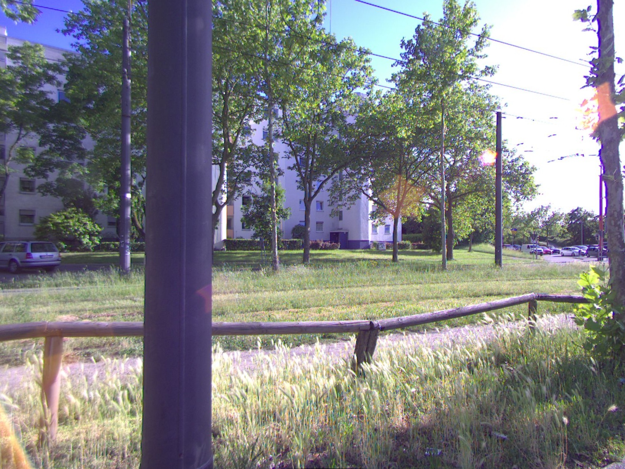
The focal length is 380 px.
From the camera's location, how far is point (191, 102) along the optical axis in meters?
1.97

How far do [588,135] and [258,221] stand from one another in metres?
33.7

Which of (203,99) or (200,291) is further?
(200,291)

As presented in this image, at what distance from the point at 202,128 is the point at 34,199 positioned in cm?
4242

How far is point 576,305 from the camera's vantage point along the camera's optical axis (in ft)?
14.9

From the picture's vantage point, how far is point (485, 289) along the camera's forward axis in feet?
34.5

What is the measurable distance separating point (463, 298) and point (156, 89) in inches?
336

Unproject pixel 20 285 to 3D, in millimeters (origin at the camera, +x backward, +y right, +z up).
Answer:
(-9494, -6928, -1183)

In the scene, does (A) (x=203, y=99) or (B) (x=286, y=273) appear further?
(B) (x=286, y=273)

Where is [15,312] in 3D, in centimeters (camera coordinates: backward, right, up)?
(-670, -498, -127)

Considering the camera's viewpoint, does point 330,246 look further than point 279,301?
Yes

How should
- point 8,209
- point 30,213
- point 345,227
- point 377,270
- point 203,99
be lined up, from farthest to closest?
point 345,227
point 30,213
point 8,209
point 377,270
point 203,99

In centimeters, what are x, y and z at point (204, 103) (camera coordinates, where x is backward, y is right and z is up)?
(-199, -55, 64)

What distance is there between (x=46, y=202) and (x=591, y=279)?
4296 centimetres

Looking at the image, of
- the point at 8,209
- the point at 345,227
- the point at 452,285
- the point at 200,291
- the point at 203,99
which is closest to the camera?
the point at 203,99

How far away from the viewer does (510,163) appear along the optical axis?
30.2 m

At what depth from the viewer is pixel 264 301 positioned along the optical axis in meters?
8.38

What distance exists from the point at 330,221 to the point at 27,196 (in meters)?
33.6

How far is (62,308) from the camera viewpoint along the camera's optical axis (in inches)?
302

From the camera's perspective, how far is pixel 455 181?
34.0 m

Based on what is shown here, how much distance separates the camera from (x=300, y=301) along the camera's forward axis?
27.3 feet

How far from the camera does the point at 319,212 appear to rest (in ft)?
174

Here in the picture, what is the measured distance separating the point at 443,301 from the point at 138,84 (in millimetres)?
8045
